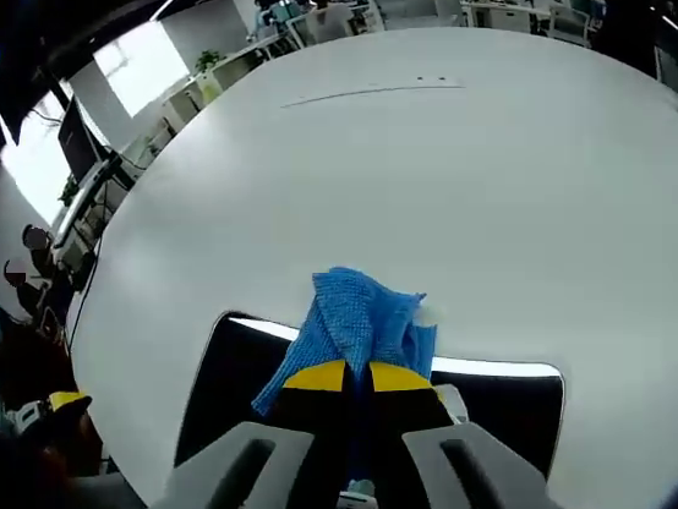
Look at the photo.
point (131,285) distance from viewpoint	0.258 m
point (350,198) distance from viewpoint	0.210 m
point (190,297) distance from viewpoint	0.208 m
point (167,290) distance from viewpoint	0.225 m
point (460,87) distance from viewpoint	0.275 m
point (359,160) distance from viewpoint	0.236 m
